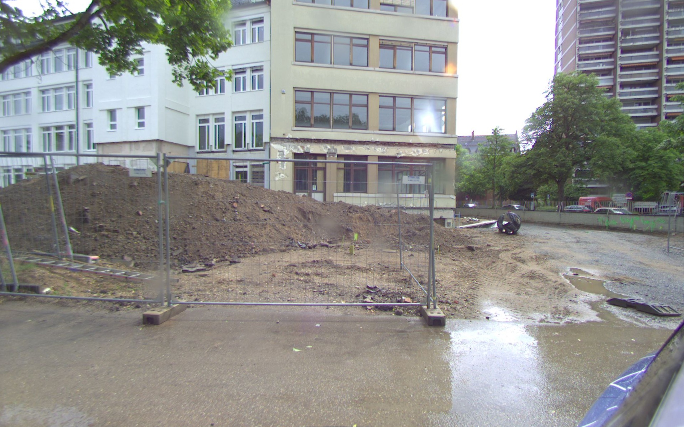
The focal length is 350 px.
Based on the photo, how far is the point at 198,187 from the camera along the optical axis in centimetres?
1084

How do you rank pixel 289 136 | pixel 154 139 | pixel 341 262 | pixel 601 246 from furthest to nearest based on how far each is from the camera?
pixel 154 139 → pixel 289 136 → pixel 601 246 → pixel 341 262

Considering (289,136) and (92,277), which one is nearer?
(92,277)

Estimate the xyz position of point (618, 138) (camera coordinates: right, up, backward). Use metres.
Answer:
(21.65, 5.26, -27.20)

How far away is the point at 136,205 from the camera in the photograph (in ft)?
32.1

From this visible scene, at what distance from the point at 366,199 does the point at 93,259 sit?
18914 mm

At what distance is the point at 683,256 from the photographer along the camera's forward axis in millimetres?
10819

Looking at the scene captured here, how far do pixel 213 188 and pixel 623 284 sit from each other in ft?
35.0

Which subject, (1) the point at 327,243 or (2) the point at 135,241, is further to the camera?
(1) the point at 327,243

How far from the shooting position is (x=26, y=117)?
3871cm

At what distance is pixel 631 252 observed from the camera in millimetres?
12036

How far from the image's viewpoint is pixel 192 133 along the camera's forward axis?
31.6 m

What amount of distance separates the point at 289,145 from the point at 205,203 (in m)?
13.7

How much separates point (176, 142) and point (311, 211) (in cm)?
2200

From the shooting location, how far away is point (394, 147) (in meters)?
24.7

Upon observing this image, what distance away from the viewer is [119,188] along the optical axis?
1018 centimetres

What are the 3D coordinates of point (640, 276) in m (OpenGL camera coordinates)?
(7.03, -1.50, -8.21)

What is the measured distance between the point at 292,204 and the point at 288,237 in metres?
2.39

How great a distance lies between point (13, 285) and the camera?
528 centimetres

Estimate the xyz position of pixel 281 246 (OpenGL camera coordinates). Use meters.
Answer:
(-1.61, -1.03, -10.24)

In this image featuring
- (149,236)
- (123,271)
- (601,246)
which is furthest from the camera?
(601,246)

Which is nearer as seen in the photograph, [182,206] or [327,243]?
[182,206]

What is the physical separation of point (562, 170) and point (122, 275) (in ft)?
107
